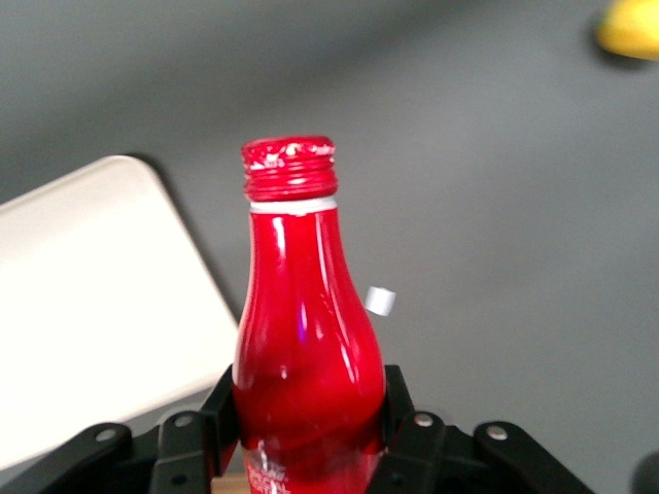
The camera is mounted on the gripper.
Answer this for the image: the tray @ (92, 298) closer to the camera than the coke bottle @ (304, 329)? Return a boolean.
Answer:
False
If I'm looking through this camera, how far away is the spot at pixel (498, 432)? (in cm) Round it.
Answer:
10 cm
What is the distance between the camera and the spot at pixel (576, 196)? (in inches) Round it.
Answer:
17 in
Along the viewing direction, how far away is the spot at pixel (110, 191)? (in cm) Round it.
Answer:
40 cm
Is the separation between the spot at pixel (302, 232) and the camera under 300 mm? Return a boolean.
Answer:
True
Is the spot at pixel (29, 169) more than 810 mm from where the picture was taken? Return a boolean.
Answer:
False
